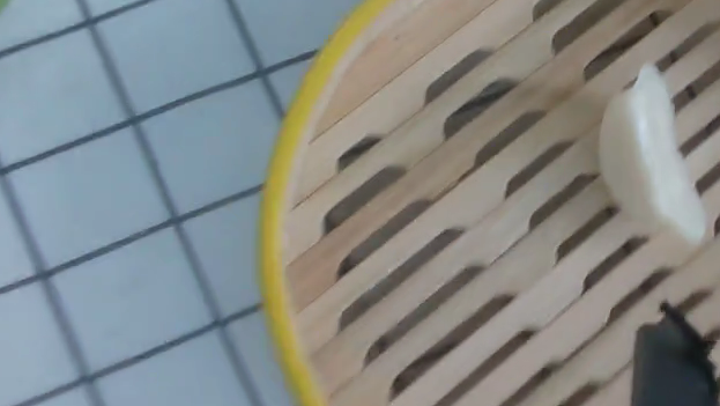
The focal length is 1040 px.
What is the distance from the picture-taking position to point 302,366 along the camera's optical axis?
31.6 centimetres

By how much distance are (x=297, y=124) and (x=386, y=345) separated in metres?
0.084

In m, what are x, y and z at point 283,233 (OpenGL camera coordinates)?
(-0.022, -0.009, -0.317)

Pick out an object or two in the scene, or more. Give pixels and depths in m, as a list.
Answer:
- dumpling [648,172]: 0.320 m
- steamer [275,233]: 0.313 m

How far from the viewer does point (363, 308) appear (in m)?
0.361

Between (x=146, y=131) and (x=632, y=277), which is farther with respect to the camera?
(x=146, y=131)

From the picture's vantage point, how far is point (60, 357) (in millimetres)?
392

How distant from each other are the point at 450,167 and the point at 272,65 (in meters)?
0.090

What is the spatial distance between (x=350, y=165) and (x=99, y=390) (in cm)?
12.3

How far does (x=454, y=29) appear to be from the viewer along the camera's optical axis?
0.352 metres

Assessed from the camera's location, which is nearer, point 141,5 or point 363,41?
point 363,41

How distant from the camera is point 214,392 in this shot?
1.273 ft

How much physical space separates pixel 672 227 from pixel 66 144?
0.726 feet

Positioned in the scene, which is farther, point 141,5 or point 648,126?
point 141,5

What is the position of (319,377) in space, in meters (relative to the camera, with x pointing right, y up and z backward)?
(-0.012, -0.053, -0.327)

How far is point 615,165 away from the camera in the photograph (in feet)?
1.077

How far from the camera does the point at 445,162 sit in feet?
1.158

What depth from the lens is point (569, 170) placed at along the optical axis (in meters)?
0.349
